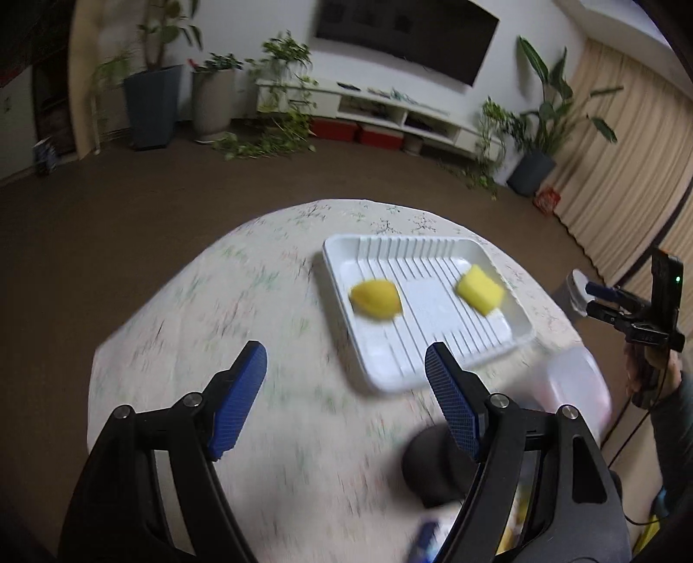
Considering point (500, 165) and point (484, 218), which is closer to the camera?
point (484, 218)

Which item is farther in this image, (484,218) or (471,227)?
(484,218)

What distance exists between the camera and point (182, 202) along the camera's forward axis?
3.367 ft

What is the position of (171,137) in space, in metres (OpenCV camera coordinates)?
(-1.151, -0.928, 1.324)

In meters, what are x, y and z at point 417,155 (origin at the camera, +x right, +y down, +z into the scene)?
(0.602, -0.996, 1.980)

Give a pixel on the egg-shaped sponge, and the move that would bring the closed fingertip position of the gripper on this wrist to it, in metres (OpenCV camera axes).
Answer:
(376, 300), offset (0.034, -0.010, 0.150)

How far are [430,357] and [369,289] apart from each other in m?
0.18

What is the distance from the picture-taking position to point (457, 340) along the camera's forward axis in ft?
0.99

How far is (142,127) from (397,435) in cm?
191.1

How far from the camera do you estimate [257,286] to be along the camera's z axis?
0.941ft

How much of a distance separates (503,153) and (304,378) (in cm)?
252.2

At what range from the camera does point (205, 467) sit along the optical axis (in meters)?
0.04

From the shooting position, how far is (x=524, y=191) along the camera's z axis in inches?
85.83

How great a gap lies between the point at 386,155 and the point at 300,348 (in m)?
1.86

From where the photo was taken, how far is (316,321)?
27.8 cm

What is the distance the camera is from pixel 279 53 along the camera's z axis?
3.701ft

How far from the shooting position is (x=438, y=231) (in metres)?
0.45

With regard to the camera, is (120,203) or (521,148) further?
(521,148)
